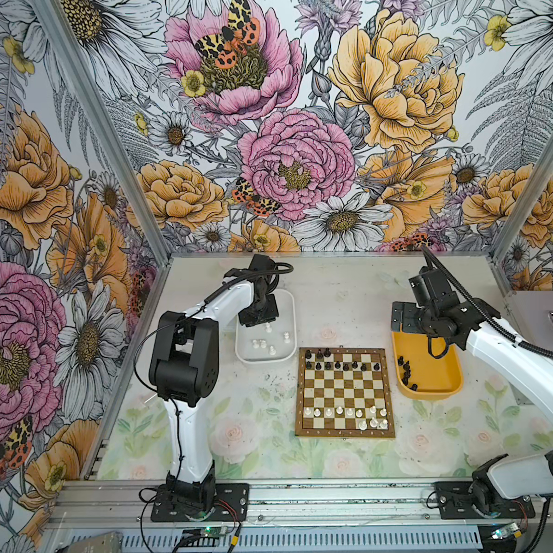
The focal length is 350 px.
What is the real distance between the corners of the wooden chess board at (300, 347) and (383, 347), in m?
0.23
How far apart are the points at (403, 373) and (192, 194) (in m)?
0.83
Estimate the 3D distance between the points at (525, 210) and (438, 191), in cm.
28.9
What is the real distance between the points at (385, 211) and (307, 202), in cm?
26.1
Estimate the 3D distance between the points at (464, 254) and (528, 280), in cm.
24.3
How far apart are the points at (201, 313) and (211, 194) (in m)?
0.63
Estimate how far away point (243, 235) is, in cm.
123.3
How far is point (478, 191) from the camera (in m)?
1.10
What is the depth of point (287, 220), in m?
1.18
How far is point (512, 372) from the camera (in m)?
0.51
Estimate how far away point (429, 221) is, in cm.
119.1
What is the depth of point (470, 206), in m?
1.15
